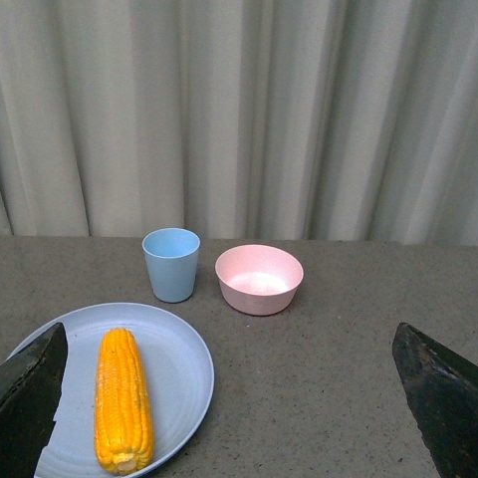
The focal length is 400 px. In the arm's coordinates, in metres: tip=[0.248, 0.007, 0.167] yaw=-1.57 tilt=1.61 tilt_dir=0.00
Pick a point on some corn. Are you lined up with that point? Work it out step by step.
Corn: at (123, 427)
Spot straight below the gripper: below the picture
Offset right in the picture ≈ -0.070 m
Offset up in the picture ≈ 0.145 m
Picture right, in the arm's axes = (cos(yaw), sin(yaw)) = (cos(-1.57), sin(-1.57)) = (0.001, -1.000)
Picture up, in the arm's axes = (-sin(yaw), cos(yaw)) = (1.000, 0.001)
Move = offset right * picture right + offset up * picture up = -0.070 * (0.001, -1.000) + 0.145 * (1.000, 0.001) = (0.145, 0.070) m
New position = tip + move = (0.248, 0.007) + (0.145, 0.070) = (0.393, 0.077) m
Distance to move = sqrt(0.145^2 + 0.070^2) = 0.161 m
Lined up (within 0.02 m)? 0.161 >= 0.02, so no
